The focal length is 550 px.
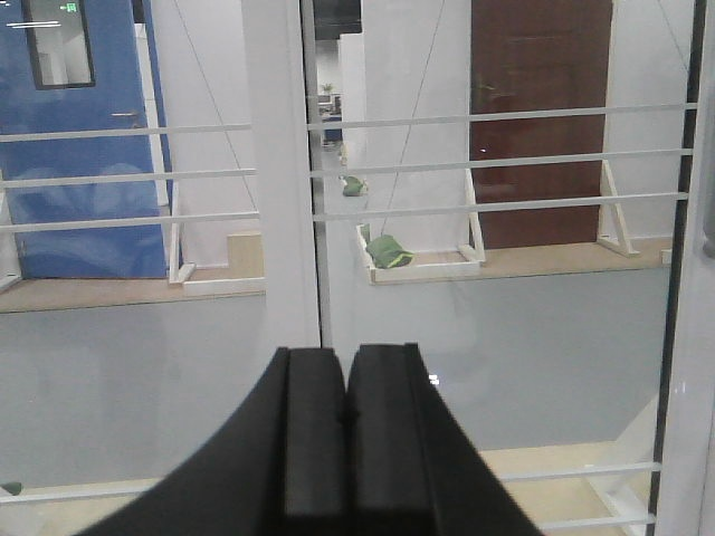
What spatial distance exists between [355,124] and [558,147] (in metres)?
0.320

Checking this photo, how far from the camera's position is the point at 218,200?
2.864 feet

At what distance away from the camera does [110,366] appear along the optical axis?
990 millimetres

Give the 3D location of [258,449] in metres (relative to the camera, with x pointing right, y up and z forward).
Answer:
(-0.012, -0.029, 0.079)

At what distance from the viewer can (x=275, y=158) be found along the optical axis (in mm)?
797

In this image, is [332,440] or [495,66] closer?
[332,440]

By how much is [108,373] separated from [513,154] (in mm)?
788

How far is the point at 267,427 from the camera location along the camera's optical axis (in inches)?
3.35

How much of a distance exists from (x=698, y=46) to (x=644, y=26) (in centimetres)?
8.7

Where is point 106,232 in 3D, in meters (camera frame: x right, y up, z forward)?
(-0.376, 0.021, 0.878)

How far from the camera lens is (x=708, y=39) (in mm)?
718

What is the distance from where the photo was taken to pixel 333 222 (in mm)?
854

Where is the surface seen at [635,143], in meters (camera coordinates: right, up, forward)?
(0.452, 0.160, 0.867)

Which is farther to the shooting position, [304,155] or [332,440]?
[304,155]

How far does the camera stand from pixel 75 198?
86.5cm

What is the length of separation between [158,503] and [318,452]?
0.079ft

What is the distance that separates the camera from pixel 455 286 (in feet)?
3.036

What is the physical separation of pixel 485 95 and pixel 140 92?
1.691ft

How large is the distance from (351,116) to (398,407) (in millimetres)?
784

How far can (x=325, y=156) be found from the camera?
842mm

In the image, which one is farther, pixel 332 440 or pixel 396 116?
pixel 396 116
